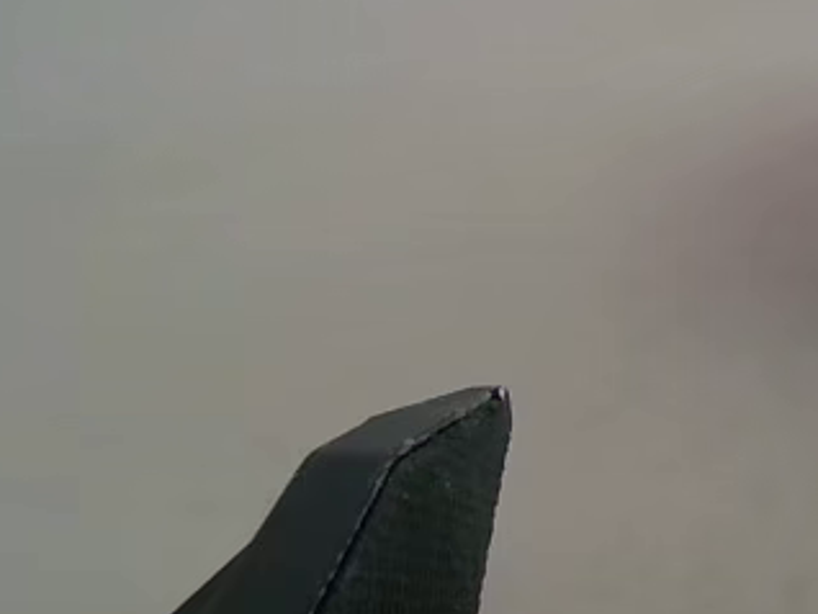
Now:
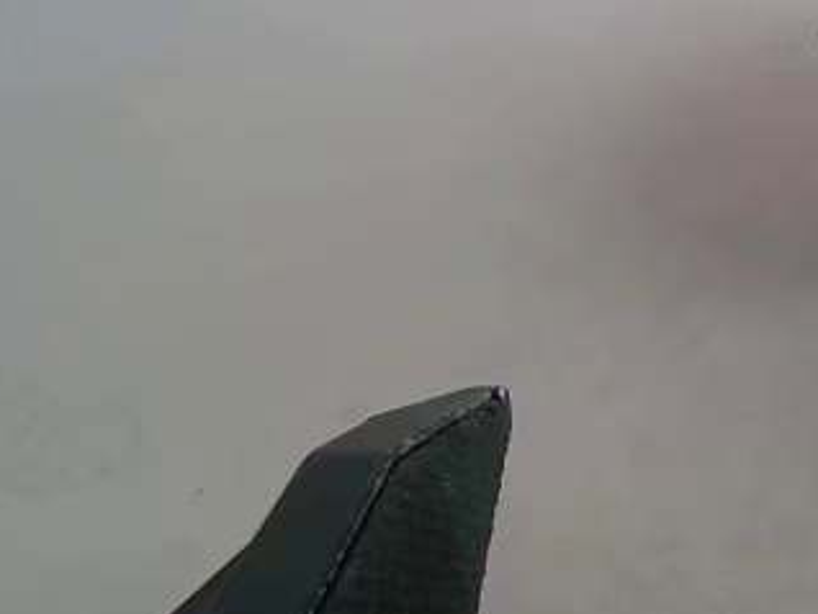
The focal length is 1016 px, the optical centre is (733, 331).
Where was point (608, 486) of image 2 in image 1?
[734, 525]
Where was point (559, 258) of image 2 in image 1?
[677, 308]
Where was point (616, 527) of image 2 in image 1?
[744, 563]
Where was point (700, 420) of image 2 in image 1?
[816, 465]
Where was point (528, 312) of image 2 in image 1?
[652, 359]
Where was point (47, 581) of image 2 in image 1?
hidden
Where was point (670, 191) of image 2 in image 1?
[776, 247]
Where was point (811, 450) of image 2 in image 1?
out of view
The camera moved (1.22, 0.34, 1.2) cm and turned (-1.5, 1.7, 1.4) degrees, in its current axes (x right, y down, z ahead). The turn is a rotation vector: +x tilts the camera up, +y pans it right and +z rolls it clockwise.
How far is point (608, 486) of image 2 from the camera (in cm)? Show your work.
Match in image 1: (734, 525)
Lens distortion: small
Corrected for the turn = (734, 525) rotated by (1.5, -1.7, -1.4) degrees = (708, 498)
Disparity in x = 708 − 608 = 100 px
Pixels from centre = 708 − 733 = -25 px
Depth = (focal length × move right − pixels from centre × move ahead) ÷ disparity = (1016 × 1.22 − (-25) × 1.2) ÷ 100 = (1239.52 − (-30)) ÷ 100 = 1269.52 ÷ 100 = 12.7 cm
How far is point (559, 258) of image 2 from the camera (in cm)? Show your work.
Match in image 1: (677, 308)
Lens distortion: small
Corrected for the turn = (677, 308) rotated by (1.5, -1.7, -1.4) degrees = (646, 283)
Disparity in x = 646 − 559 = 87 px
Pixels from centre = 646 − 733 = -87 px
Depth = (focal length × move right − pixels from centre × move ahead) ÷ disparity = (1016 × 1.22 − (-87) × 1.2) ÷ 87 = (1239.52 − (-104.4)) ÷ 87 = 1343.92 ÷ 87 = 15.4 cm
